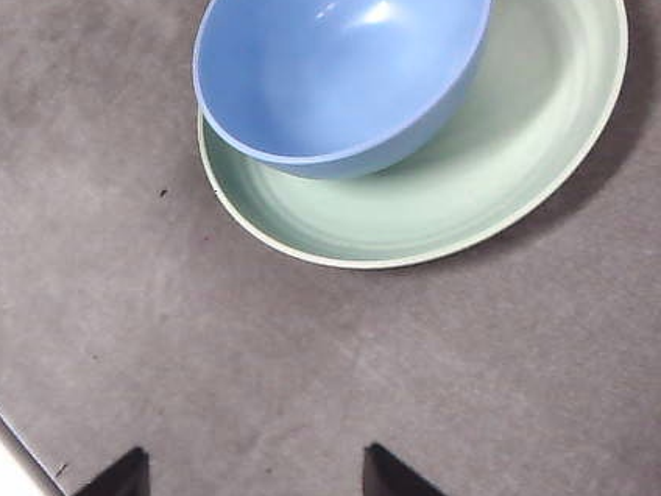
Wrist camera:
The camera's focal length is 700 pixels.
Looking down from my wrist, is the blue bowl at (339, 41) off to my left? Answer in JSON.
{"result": false}
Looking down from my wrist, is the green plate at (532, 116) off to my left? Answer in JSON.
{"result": false}
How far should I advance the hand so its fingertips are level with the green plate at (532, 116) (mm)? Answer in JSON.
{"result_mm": 218}
